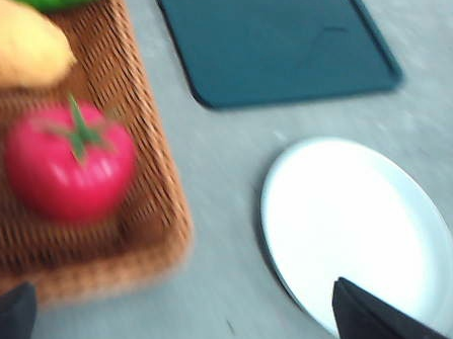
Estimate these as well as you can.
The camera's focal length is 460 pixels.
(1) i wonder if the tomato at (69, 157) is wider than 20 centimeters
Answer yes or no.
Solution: no
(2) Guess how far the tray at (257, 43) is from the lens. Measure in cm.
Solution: Maybe 49.5 centimeters.
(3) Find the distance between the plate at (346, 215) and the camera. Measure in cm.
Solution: That's 42.3 centimeters.
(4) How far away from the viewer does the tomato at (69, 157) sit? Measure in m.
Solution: I'd say 0.279 meters.
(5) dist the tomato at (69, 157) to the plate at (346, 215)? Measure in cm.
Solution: About 26.5 centimeters.
